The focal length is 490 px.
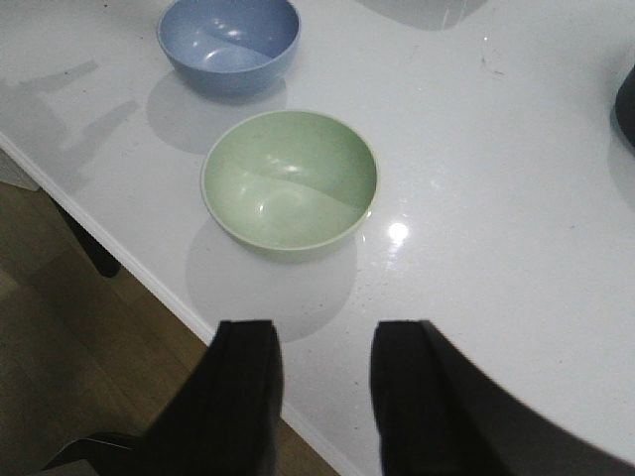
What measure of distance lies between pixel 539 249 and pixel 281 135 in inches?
9.10

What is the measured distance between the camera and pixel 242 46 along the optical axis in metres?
0.526

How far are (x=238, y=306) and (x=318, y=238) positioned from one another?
8.2cm

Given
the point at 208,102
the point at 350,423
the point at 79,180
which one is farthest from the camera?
the point at 208,102

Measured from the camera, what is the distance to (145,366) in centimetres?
114.2

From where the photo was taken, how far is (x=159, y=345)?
3.823 feet

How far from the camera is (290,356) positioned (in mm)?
351

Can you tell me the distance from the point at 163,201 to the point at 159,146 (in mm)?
65

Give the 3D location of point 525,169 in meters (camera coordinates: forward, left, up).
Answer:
(0.447, -0.192, 0.052)

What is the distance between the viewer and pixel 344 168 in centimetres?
40.2

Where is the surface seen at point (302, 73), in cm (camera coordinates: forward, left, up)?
(51.2, 1.3, 16.0)

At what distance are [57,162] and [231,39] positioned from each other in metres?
0.218

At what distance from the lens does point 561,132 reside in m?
0.473

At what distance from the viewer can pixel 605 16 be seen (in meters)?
0.576

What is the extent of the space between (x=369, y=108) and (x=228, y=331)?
40.9cm

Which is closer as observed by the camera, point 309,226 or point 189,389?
point 189,389

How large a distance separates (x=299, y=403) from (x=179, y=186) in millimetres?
211

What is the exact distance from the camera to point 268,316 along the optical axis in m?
0.366

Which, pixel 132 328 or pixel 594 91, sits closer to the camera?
pixel 594 91

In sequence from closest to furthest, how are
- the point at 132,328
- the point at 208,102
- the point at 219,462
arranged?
the point at 219,462, the point at 208,102, the point at 132,328

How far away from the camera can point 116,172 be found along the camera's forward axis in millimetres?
437

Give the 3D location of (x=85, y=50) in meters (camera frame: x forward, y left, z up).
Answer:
(0.524, 0.243, 0.188)
